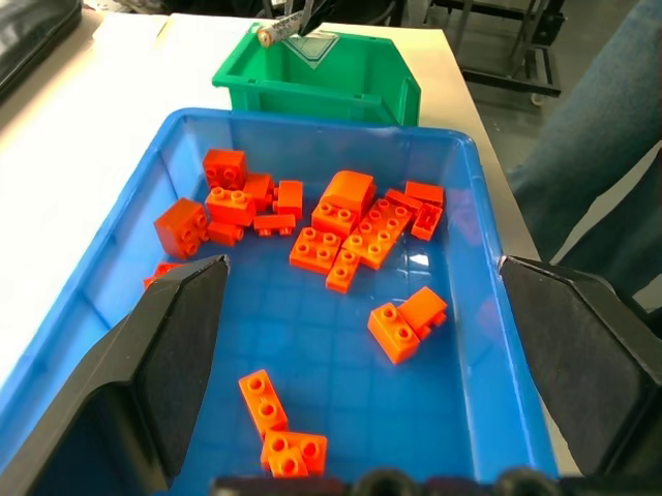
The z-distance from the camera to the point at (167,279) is 7.7 cm.
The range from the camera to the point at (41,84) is 42.9 cm.
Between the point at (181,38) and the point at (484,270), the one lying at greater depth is the point at (181,38).
